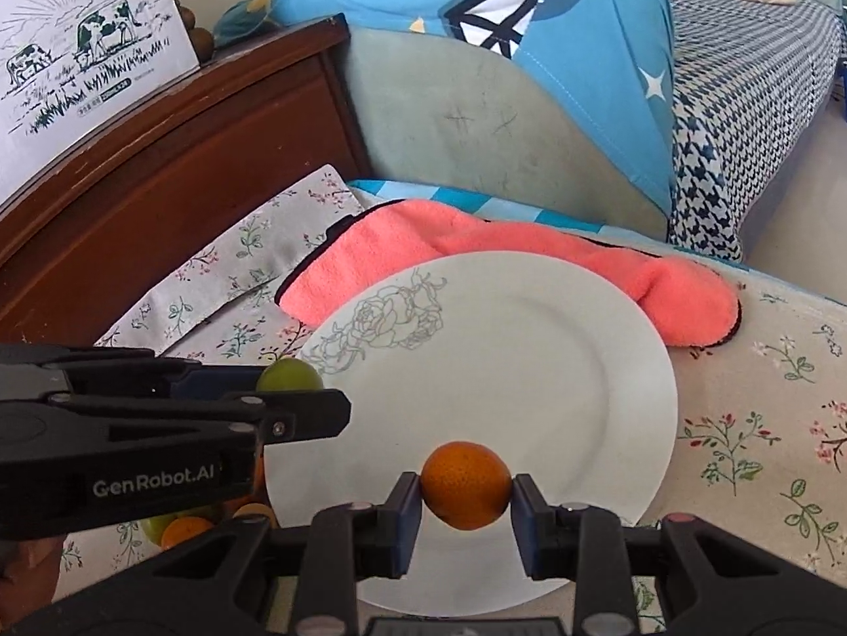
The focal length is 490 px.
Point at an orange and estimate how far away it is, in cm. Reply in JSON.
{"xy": [464, 480], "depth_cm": 13.3}
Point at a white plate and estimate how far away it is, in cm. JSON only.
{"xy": [515, 353], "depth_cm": 25.3}
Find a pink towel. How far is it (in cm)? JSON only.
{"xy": [693, 309], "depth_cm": 23.4}
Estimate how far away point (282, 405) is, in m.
0.146
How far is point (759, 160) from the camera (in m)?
0.528
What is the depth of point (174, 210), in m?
0.348
